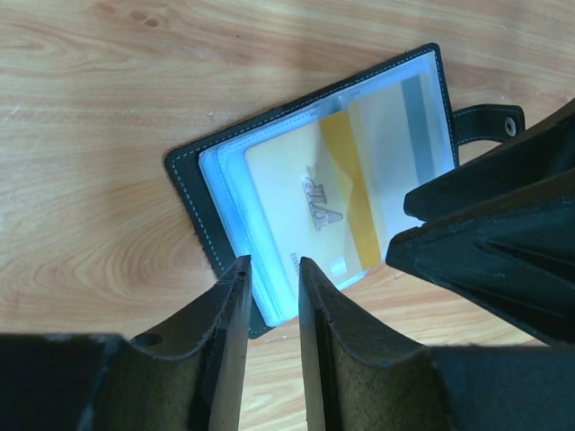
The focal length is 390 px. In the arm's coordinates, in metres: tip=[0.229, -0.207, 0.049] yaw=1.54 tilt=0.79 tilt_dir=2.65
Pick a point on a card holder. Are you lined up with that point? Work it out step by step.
Card holder: pixel (338, 108)
Spot straight below the gripper: (243, 243)
Gap right in the picture: about 0.047 m
Gap up in the picture: about 0.062 m
Picture right, in the arm's axes = (cos(yaw), sin(yaw)) = (cos(1.54), sin(1.54)) = (0.031, 1.000)
Picture up, in the arm's axes = (-sin(yaw), cos(yaw)) = (-1.000, 0.031)
Move = gap right * picture right + gap up * picture up = 0.047 * (0.031, 1.000) + 0.062 * (-1.000, 0.031) = (-0.061, 0.049) m
Target = tip + move = (0.229, -0.207) + (-0.061, 0.049) = (0.168, -0.158) m
Length of the move = sqrt((-0.061)^2 + 0.049^2) = 0.078 m
Lined up (within 0.02 m)? 0.078 >= 0.02, so no
